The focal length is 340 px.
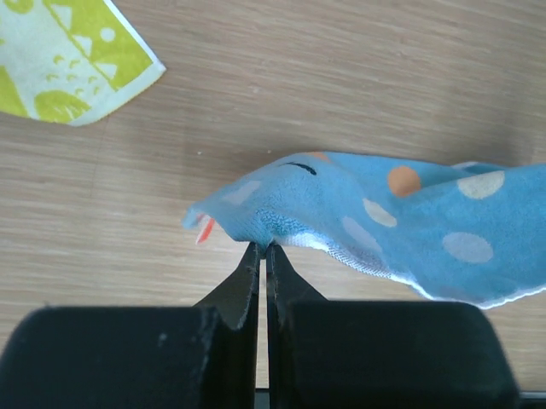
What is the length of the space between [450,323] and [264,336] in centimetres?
4.3

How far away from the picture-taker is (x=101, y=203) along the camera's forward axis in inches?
14.75

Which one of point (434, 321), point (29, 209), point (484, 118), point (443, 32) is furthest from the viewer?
point (484, 118)

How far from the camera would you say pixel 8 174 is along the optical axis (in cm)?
35.3

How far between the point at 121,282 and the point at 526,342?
1.975ft

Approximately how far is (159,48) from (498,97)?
0.43 meters

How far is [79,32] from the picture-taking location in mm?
341

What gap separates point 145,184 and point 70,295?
156mm

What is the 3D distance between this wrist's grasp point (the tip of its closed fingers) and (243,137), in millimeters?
264

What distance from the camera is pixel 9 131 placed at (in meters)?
0.35

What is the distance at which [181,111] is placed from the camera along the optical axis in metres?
0.38

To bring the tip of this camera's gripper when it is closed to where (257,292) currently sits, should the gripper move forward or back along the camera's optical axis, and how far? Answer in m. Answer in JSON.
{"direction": "back", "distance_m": 0.063}

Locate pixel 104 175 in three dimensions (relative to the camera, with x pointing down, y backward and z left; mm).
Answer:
(-35, -370, 188)

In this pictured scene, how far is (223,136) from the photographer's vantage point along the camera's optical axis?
0.39 m

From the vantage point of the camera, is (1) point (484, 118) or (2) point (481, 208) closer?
(2) point (481, 208)

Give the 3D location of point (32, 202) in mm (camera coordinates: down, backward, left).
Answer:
(-4, -361, 263)

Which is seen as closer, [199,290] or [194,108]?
[194,108]

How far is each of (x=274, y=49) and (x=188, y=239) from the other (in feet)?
0.80

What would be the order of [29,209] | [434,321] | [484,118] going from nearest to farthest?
[434,321], [29,209], [484,118]

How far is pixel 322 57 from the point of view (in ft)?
1.29

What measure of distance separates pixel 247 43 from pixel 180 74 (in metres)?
0.08

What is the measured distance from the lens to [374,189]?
407 millimetres

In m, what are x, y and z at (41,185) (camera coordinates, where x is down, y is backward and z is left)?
(-0.023, -0.360, 0.253)

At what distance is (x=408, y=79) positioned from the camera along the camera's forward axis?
0.42 m

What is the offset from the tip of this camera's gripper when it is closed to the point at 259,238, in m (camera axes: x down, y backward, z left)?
(-0.004, -0.002, 0.003)

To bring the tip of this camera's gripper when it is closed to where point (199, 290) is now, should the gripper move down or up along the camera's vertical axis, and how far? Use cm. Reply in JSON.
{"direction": "down", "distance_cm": 8.5}

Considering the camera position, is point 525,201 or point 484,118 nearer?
point 525,201
